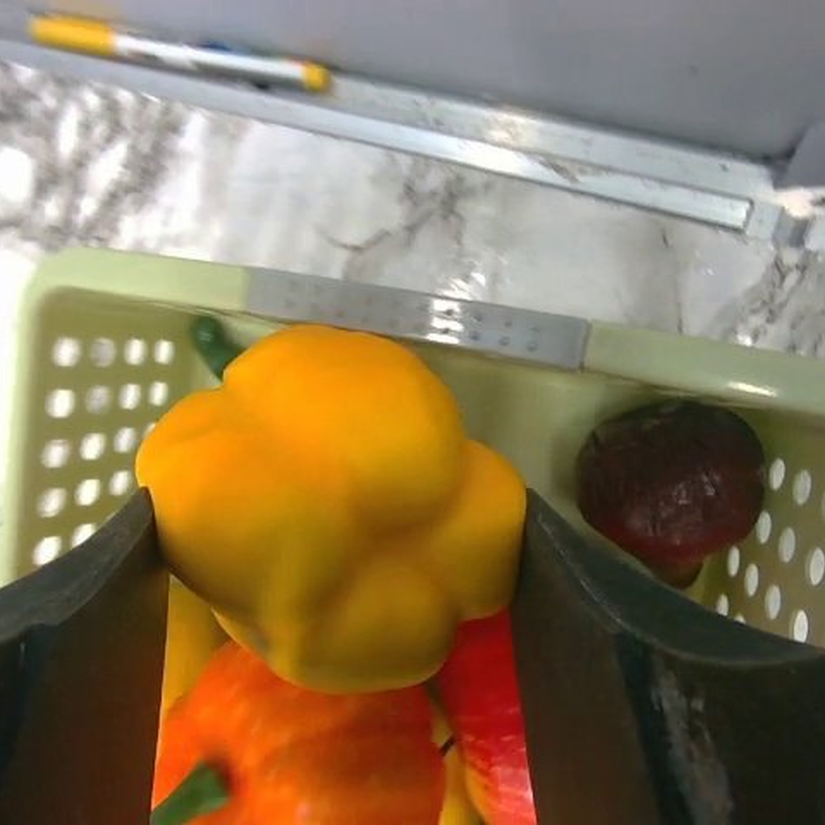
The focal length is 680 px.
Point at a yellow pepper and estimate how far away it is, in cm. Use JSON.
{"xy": [330, 507], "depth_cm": 11.2}
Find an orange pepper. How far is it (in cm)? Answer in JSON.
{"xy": [258, 748], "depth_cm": 14.5}
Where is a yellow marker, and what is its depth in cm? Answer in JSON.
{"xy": [62, 33], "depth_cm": 29.4}
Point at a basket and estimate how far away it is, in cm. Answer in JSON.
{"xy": [105, 356], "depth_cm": 20.5}
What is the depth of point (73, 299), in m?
0.18
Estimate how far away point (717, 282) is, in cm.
21.2
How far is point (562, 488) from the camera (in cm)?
22.7
